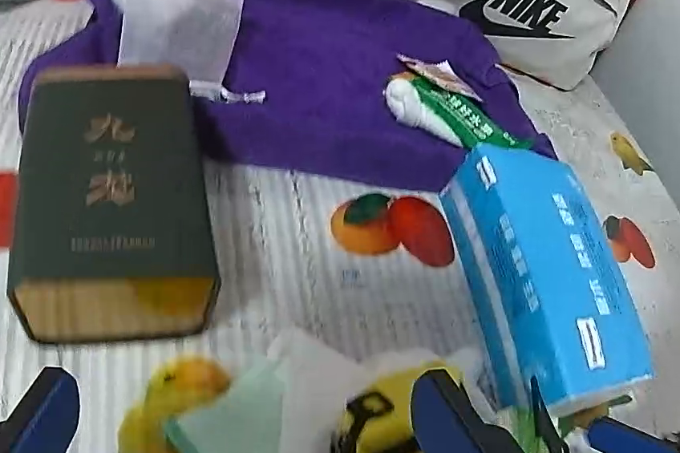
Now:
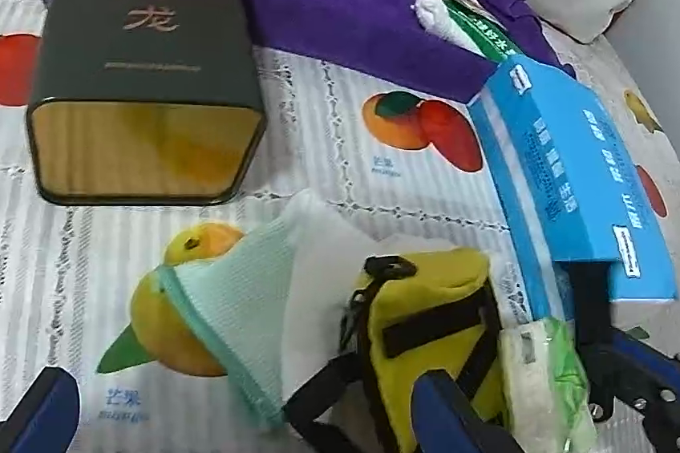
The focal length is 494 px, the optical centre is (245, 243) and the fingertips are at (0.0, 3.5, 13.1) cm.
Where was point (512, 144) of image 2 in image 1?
[480, 239]
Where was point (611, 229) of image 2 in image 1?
[575, 323]
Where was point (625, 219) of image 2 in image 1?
[592, 307]
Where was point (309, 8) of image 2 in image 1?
[275, 123]
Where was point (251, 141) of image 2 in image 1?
[213, 287]
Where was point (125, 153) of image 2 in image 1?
[104, 298]
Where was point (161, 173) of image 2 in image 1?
[138, 312]
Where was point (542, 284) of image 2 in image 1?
[509, 377]
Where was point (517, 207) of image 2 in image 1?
[487, 301]
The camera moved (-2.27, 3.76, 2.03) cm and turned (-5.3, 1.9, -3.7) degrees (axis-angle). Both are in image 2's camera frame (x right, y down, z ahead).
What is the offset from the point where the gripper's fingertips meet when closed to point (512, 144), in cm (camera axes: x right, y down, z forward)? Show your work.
Same point in image 1: (480, 239)
Lens distortion: too large to triangulate
Depth by eye ~ 24.7 cm
Right of the camera ~ 15.2 cm
Down from the camera ~ -5.6 cm
From the fingertips = (right, down, depth) - fingertips = (15.2, -5.6, 24.7) - (0.0, 3.5, 13.1) = (15.2, -9.1, 11.6) cm
Would the fingertips close on that exact spot? no
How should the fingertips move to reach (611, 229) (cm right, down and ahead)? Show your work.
Same point in image 1: (575, 323)
Lens distortion: too large to triangulate
Depth by eye ~ 19.0 cm
Right of the camera ~ 17.6 cm
Down from the camera ~ -0.7 cm
From the fingertips = (right, down, depth) - fingertips = (17.6, -0.7, 19.0) - (0.0, 3.5, 13.1) = (17.6, -4.2, 5.9) cm
Would the fingertips close on that exact spot? no
